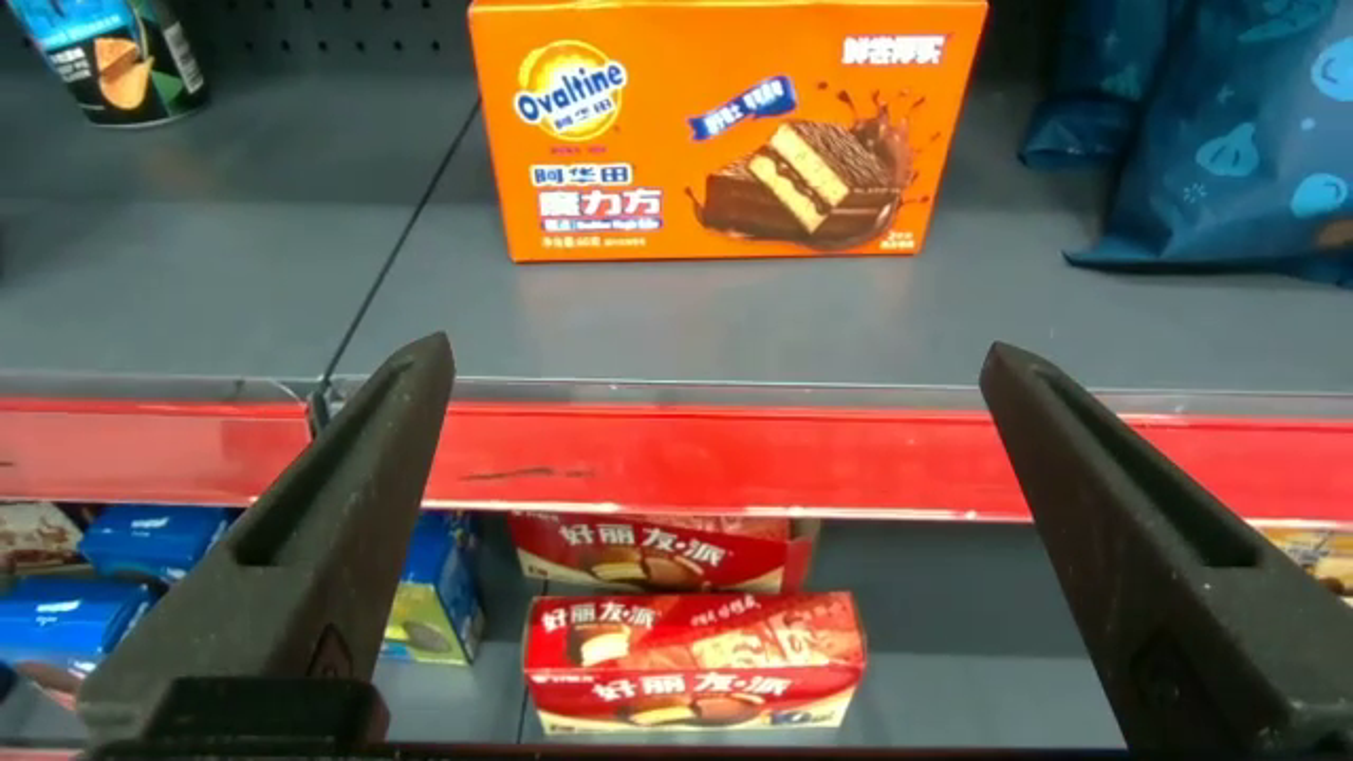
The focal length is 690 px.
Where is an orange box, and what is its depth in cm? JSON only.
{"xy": [728, 127], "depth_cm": 25.3}
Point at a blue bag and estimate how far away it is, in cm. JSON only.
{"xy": [1206, 117], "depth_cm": 25.3}
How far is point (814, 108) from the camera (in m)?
0.249
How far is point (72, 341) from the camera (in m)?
0.262
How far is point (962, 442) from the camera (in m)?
0.231
